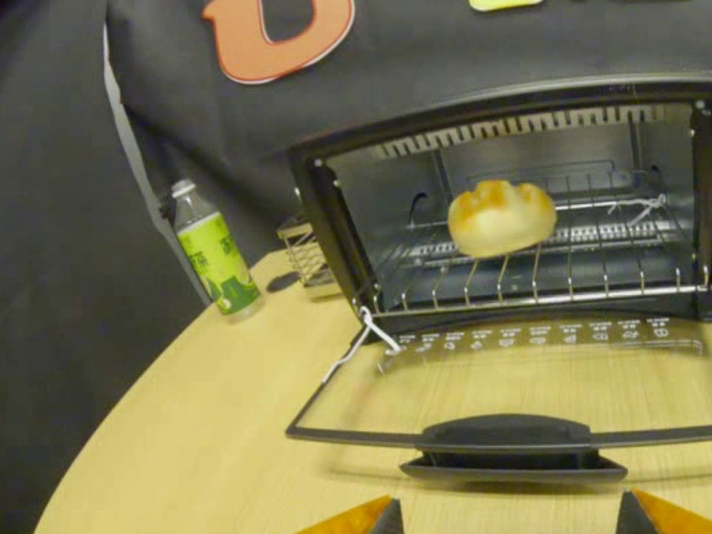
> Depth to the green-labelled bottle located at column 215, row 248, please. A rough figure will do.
50 cm.
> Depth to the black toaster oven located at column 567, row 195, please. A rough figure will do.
41 cm.
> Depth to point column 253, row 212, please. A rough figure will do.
78 cm.
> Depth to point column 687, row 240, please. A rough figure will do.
23 cm.
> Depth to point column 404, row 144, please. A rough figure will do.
27 cm.
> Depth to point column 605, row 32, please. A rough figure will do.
46 cm.
